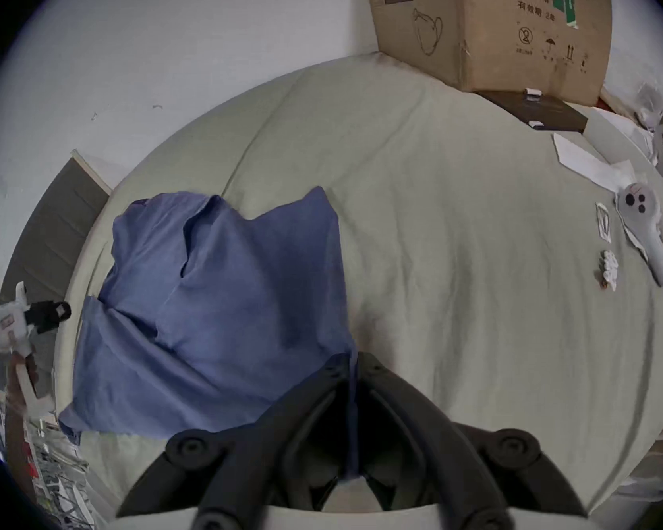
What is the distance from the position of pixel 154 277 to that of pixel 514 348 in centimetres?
37.4

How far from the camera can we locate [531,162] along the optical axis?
0.17 m

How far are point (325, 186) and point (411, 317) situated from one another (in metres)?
0.15

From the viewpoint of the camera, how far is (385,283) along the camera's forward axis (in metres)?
0.16

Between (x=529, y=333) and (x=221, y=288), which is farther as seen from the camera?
(x=221, y=288)

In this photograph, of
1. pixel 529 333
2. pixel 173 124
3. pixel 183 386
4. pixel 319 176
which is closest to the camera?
pixel 529 333

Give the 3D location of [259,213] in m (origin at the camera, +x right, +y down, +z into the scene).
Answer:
(-0.079, -0.056, 0.234)

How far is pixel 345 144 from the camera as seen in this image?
25.6 cm

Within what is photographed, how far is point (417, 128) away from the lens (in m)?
0.24

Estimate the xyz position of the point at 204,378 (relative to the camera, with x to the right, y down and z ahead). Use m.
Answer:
(-0.109, 0.095, 0.158)

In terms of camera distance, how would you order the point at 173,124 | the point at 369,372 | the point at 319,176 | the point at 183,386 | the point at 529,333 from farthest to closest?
the point at 173,124
the point at 319,176
the point at 183,386
the point at 529,333
the point at 369,372

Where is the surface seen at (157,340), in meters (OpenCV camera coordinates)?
(-0.189, 0.081, 0.189)

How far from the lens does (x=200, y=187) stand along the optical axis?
1.042 feet

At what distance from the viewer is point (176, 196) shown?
30.5cm

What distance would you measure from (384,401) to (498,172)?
9.25 inches

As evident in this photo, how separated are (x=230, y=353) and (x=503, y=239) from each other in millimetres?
240

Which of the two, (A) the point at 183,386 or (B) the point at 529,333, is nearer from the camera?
(B) the point at 529,333

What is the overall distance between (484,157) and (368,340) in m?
0.23

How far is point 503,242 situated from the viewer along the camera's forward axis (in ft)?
0.47

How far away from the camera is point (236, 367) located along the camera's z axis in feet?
0.52

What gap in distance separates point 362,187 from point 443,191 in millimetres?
76

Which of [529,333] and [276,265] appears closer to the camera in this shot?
[529,333]

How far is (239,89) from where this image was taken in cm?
67.5
